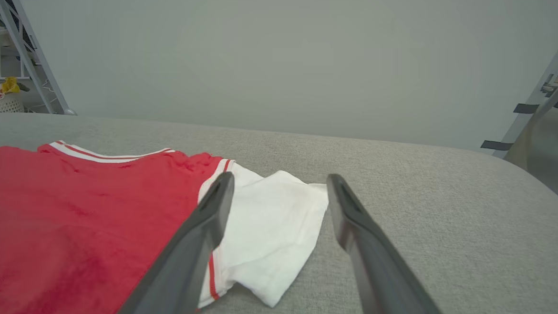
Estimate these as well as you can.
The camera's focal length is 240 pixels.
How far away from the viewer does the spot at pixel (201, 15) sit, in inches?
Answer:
The depth is 18.8in.
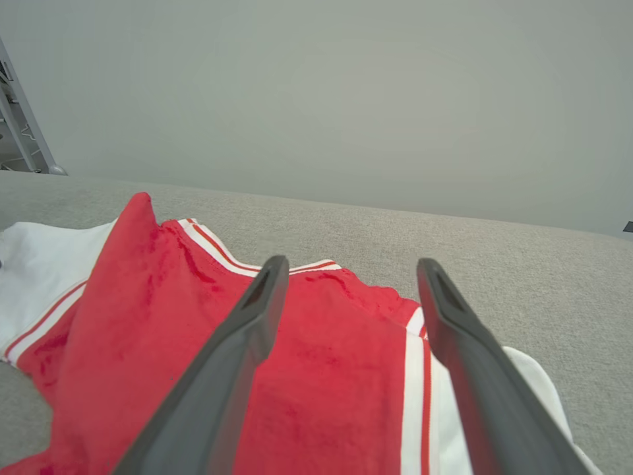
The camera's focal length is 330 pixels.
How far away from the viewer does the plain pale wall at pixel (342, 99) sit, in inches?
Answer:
The depth is 19.5in.
